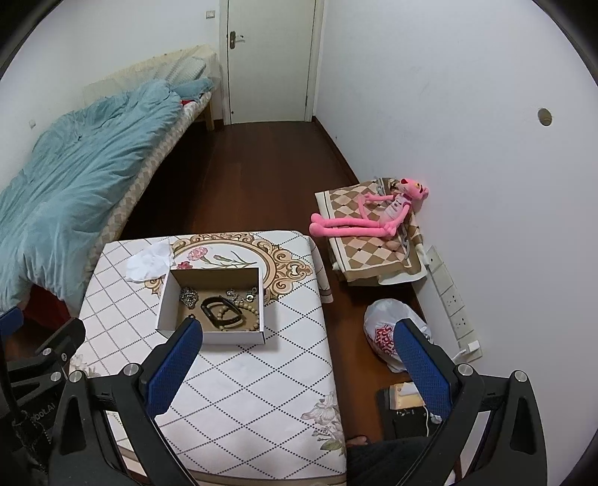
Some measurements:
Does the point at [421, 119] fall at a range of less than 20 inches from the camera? No
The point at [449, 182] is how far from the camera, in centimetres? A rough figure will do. 62 centimetres
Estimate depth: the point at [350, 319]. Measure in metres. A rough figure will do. 0.89 metres
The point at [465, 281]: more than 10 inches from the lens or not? Yes
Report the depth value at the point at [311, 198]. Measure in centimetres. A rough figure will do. 135 centimetres
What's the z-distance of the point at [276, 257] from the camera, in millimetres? 506 millimetres
